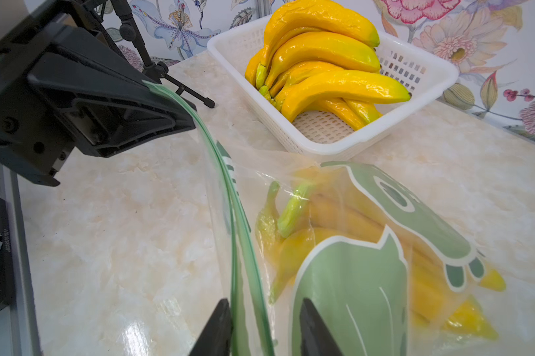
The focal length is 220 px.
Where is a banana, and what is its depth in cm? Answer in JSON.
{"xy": [349, 84], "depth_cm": 30.2}
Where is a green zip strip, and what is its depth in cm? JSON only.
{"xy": [241, 355], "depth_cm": 8.7}
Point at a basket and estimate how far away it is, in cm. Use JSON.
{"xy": [318, 136], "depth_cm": 40.1}
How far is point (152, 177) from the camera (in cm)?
38.3
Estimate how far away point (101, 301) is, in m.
0.279
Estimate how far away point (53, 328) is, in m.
0.266
